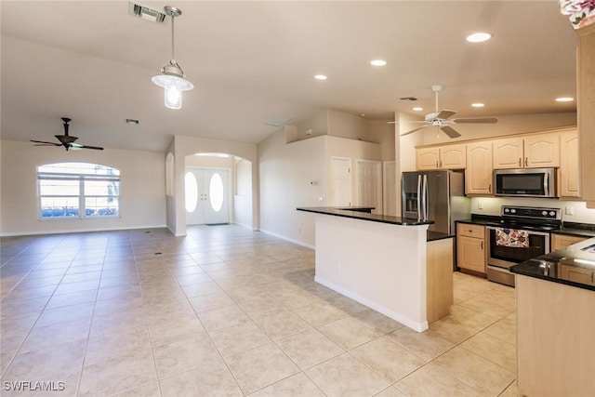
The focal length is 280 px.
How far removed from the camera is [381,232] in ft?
10.3

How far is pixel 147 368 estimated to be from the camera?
2.17 metres

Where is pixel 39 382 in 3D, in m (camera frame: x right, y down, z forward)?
(-1.89, 1.35, 2.02)

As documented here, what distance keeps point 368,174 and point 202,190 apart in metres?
6.74

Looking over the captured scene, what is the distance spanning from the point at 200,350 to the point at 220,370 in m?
0.37

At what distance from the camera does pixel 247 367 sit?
7.17 feet

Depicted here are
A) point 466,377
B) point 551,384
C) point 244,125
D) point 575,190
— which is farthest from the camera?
point 244,125

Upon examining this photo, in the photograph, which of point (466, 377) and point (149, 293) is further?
point (149, 293)

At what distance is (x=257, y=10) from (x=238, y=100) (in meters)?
3.71

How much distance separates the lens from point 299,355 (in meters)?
2.33

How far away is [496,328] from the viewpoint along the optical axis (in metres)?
2.76

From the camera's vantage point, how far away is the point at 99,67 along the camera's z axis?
14.7ft

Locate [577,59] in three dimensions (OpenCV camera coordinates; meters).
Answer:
(1.62, -0.80, 1.59)

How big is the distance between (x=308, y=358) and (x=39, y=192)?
33.0ft

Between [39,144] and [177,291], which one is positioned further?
[39,144]

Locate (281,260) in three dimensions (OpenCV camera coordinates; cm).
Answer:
(-32, 121, 537)

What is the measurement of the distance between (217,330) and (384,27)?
10.9ft

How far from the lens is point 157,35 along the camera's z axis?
3188mm

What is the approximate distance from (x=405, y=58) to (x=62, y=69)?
5.20m

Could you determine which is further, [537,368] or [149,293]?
[149,293]

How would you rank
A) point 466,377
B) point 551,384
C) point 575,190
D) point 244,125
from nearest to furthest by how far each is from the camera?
point 551,384, point 466,377, point 575,190, point 244,125

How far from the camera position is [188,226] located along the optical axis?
10.3m

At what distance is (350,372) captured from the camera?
211 cm
